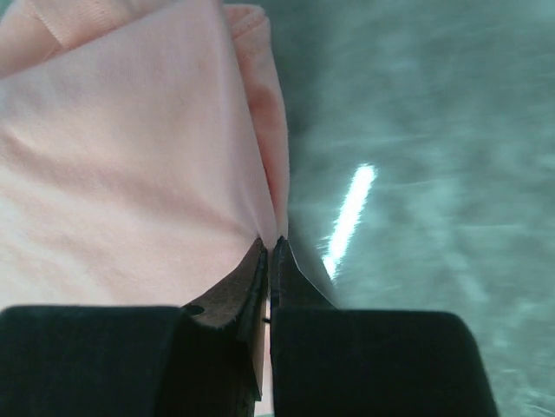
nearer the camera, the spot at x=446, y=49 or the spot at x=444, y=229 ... spot at x=446, y=49
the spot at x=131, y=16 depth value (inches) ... 5
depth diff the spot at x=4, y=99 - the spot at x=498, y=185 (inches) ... -1
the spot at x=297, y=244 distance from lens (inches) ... 7
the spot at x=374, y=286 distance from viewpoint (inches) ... 8
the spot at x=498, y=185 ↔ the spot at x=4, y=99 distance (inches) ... 9
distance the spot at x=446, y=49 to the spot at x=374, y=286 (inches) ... 5
